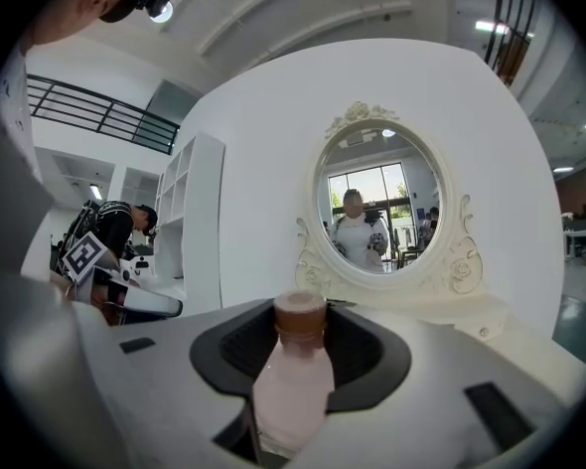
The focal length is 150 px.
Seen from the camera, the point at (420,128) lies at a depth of 343 mm.
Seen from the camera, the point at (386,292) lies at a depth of 414 mm.
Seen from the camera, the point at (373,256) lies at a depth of 458 mm.
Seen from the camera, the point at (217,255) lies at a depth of 983 mm.
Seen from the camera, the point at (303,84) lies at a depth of 632 mm.
